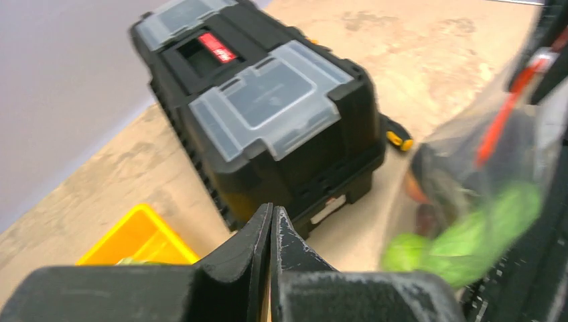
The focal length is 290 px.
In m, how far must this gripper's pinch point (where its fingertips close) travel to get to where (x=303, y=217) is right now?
0.174

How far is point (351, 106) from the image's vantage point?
0.877 feet

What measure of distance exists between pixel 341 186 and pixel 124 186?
443mm

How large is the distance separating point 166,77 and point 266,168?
0.655 ft

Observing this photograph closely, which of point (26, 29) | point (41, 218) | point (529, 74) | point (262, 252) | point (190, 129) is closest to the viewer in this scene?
point (262, 252)

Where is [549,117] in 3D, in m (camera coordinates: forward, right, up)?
(0.198, 0.182, 0.031)

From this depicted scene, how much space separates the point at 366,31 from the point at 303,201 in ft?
1.657

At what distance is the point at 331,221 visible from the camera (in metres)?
0.416

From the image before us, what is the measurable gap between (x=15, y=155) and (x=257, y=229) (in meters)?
0.684

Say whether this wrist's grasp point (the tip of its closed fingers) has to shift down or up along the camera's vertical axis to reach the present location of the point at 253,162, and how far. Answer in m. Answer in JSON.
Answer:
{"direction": "up", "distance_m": 0.024}

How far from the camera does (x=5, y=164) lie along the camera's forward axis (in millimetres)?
546

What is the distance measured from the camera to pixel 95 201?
553 mm

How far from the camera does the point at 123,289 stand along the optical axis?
0.031 m

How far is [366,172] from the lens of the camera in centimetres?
33.4

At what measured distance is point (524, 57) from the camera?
175 mm

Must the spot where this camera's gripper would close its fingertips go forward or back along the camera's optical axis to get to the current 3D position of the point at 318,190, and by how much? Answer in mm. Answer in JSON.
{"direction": "forward", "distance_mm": 164}

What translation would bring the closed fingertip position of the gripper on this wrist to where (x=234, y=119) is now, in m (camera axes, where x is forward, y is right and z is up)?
(0.129, -0.044, 0.065)

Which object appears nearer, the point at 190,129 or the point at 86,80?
the point at 190,129

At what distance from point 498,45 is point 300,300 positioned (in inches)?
26.52

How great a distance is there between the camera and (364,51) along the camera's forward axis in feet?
1.999

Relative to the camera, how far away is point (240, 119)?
0.276 meters

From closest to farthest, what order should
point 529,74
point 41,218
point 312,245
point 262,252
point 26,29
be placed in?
point 262,252
point 529,74
point 312,245
point 26,29
point 41,218

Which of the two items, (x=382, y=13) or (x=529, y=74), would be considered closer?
(x=529, y=74)

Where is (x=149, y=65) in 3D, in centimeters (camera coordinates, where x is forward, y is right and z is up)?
(39.3, -18.9, 13.2)

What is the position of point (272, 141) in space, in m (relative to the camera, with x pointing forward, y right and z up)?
(0.250, -0.013, 0.018)

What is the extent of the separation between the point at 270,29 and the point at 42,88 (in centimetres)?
48.1

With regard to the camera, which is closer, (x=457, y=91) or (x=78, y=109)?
(x=457, y=91)
